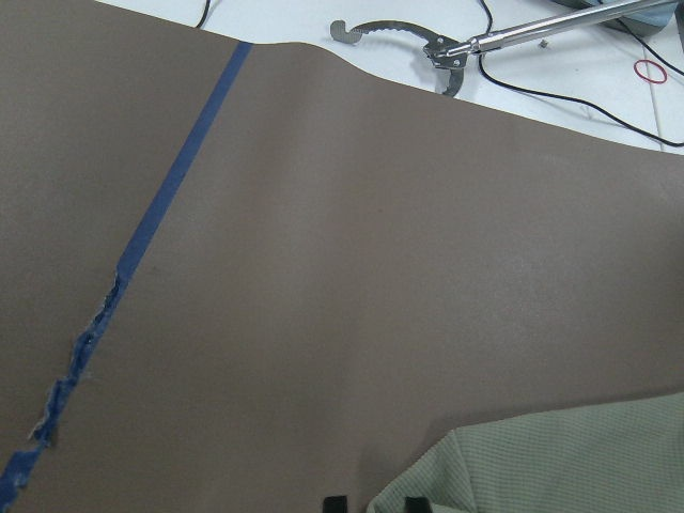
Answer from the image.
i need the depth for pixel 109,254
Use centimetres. It's roughly 25.7 cm from the lens.
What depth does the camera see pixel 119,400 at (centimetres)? About 22.1 cm from the camera.
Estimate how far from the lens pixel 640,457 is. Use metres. About 0.244 m.
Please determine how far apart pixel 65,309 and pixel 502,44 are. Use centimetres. 49.7 cm
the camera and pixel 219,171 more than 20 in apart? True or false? false
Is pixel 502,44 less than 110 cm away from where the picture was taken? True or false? true
